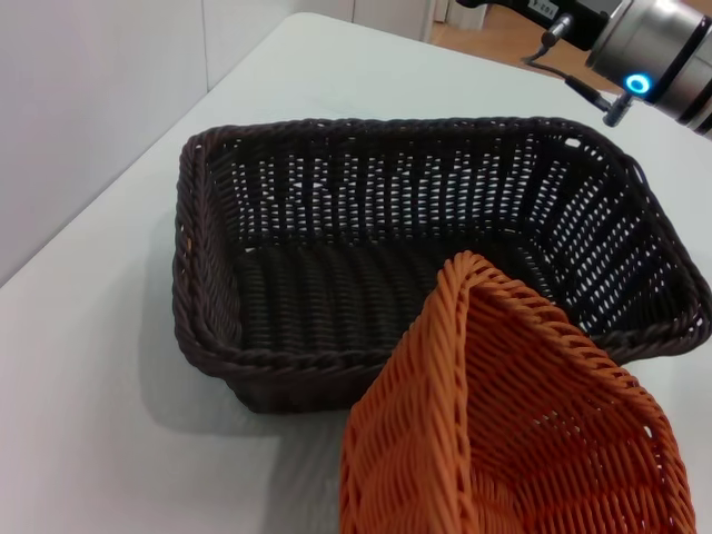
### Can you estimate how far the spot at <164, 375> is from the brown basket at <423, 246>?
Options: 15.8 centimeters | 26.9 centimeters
26.9 centimeters

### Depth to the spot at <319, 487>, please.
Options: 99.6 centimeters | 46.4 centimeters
46.4 centimeters

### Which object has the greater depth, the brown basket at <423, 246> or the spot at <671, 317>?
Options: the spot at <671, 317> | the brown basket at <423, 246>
the brown basket at <423, 246>

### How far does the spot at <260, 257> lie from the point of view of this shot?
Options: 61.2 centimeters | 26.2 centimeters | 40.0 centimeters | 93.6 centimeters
61.2 centimeters

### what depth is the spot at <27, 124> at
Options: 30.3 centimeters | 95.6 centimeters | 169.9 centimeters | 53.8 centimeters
53.8 centimeters

